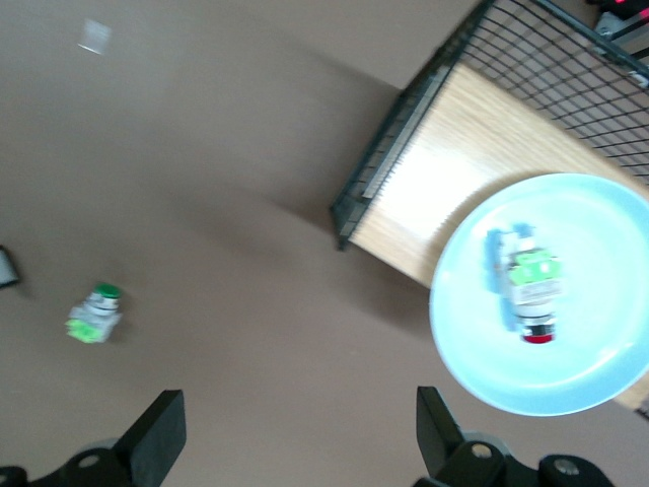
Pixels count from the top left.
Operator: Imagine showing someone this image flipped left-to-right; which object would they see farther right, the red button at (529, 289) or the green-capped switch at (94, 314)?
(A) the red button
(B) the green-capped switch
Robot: B
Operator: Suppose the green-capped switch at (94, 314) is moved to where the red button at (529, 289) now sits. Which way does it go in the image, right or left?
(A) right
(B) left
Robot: A
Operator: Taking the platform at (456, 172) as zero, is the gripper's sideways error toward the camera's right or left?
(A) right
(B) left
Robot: B
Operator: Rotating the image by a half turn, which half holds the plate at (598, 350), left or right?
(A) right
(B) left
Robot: B
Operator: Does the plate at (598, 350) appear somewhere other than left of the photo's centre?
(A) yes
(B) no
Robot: A
